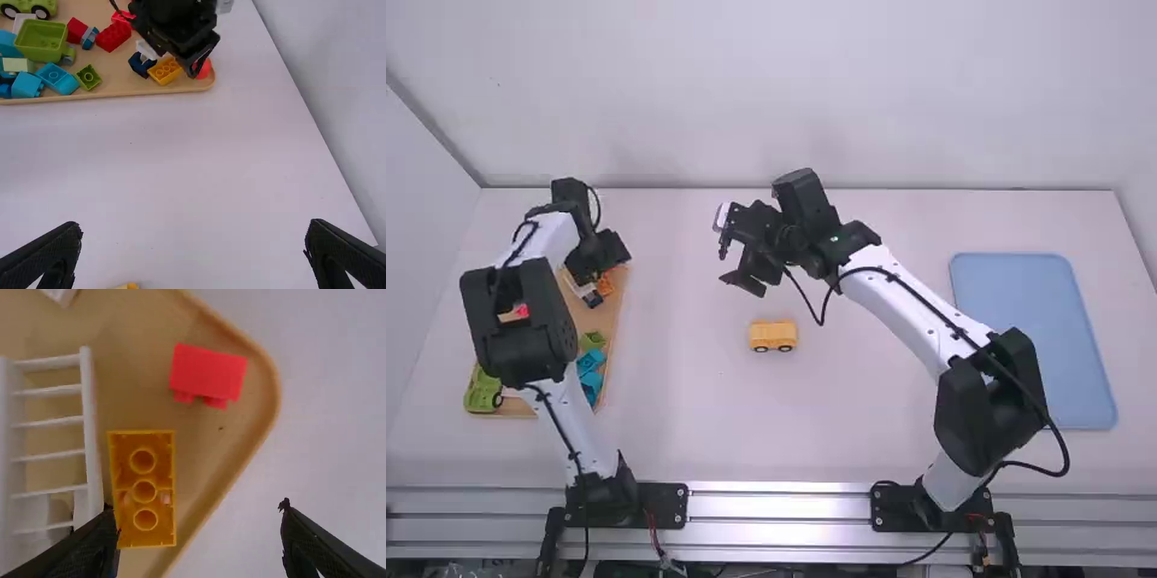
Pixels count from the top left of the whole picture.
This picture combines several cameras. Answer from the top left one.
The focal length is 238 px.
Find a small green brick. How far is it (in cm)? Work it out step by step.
Location: (88, 78)
Edges: (81, 69), (94, 87)
Apparent size = √((94 - 81)² + (87 - 69)²) = 22 px
Actual size ≈ 3.4 cm
Depth = focal length · actual size / apparent size = 238 · 3.4 / 22 = 36.8 cm
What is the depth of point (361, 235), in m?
0.372
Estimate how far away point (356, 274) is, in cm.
6.7
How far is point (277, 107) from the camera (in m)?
0.460
